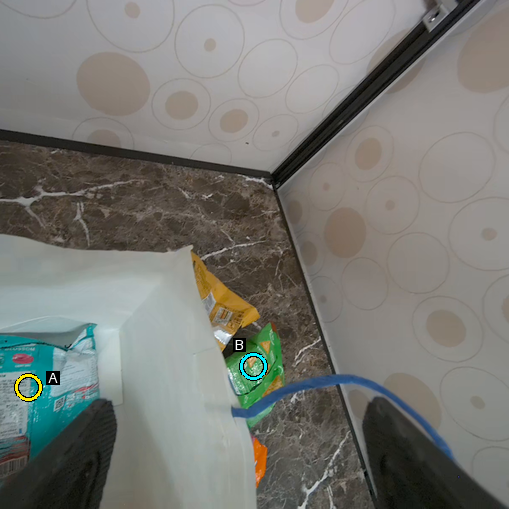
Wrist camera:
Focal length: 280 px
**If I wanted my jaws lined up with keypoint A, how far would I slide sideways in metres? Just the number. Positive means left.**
0.213

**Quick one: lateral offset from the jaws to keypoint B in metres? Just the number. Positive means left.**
-0.026

